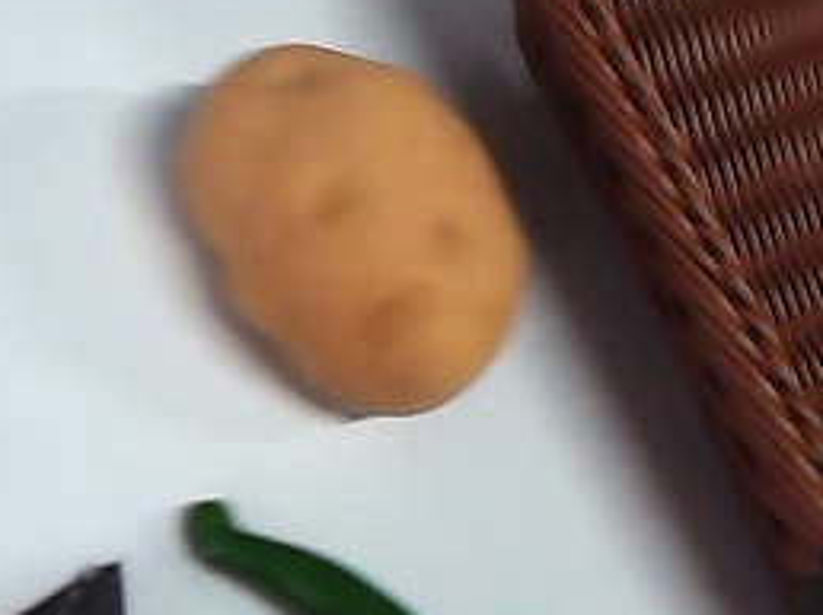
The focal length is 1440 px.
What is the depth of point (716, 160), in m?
0.445
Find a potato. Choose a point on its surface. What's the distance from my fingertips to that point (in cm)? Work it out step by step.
Where the fingertips would meet: pixel (466, 609), depth ~ 13.3 cm
Potato: pixel (349, 205), depth ~ 30.8 cm
Ahead = object depth - fingertip depth = 30.8 - 13.3 = 17.5 cm
Right of the fingertips ~ -2.5 cm
Down from the fingertips ~ -5.1 cm
Distance = sqrt(ahead**2 + right**2 + down**2) = sqrt(17.5**2 + (-2.5)**2 + (-5.1)**2) = 18.4 cm
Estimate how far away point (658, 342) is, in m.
0.420
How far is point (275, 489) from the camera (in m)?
0.334
